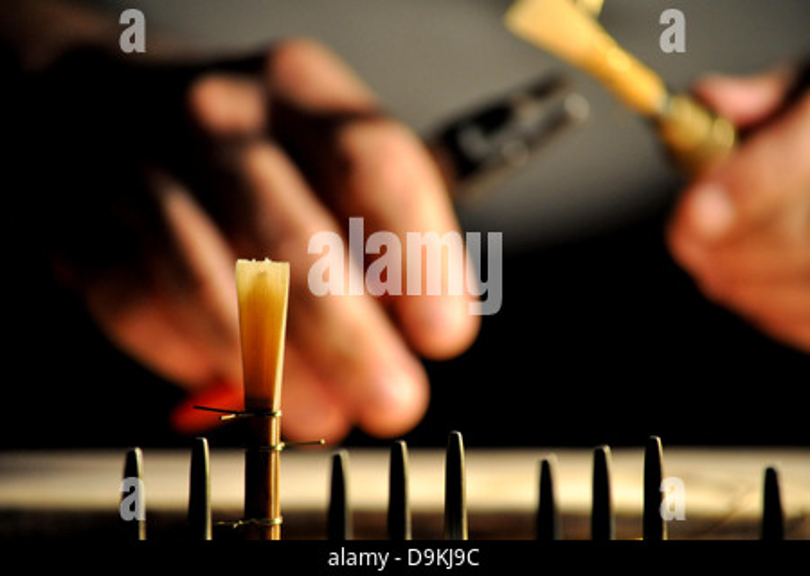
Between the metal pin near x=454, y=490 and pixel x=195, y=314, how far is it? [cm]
My estimate is 10.8 cm.
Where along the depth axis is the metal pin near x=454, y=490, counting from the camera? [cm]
25.1 cm.
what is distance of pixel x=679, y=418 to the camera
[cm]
36.4 cm.
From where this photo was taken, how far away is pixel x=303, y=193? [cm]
Roughly 33.0 cm.
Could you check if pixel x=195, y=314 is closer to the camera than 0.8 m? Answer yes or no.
Yes
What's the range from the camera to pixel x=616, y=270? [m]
Somewhere near 0.360 m.
